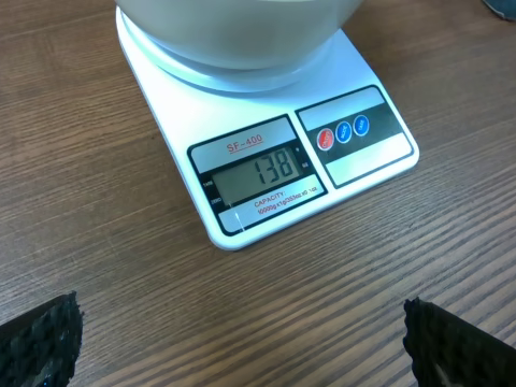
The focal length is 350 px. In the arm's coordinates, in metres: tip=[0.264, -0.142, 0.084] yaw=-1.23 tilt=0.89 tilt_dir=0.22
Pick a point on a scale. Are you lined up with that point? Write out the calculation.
Scale: pixel (287, 135)
Where the gripper would land if lowered vertically: (222, 333)
Offset right in the picture ≈ 0.033 m
Offset up in the picture ≈ 0.110 m
Picture right, in the arm's axes = (cos(yaw), sin(yaw)) = (cos(-1.23), sin(-1.23)) = (0.334, -0.942)
Picture up, in the arm's axes = (-sin(yaw), cos(yaw)) = (0.942, 0.334)
Move = offset right * picture right + offset up * picture up = 0.033 * (0.334, -0.942) + 0.110 * (0.942, 0.334) = (0.115, 0.006) m
Goal = tip + move = (0.264, -0.142) + (0.115, 0.006) = (0.379, -0.136) m
Length of the move = sqrt(0.115^2 + 0.006^2) = 0.115 m
Lined up (within 0.02 m)? 0.115 >= 0.02, so no
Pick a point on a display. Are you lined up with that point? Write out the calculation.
Display: pixel (263, 172)
Where the gripper would land if lowered vertically: (222, 333)
Offset right in the picture ≈ 0.019 m
Offset up in the picture ≈ 0.086 m
Picture right, in the arm's axes = (cos(yaw), sin(yaw)) = (cos(-1.23), sin(-1.23)) = (0.334, -0.942)
Picture up, in the arm's axes = (-sin(yaw), cos(yaw)) = (0.942, 0.334)
Move = offset right * picture right + offset up * picture up = 0.019 * (0.334, -0.942) + 0.086 * (0.942, 0.334) = (0.087, 0.011) m
Goal = tip + move = (0.264, -0.142) + (0.087, 0.011) = (0.351, -0.131) m
Length of the move = sqrt(0.087^2 + 0.011^2) = 0.088 m
Lined up (within 0.02 m)? 0.088 >= 0.02, so no
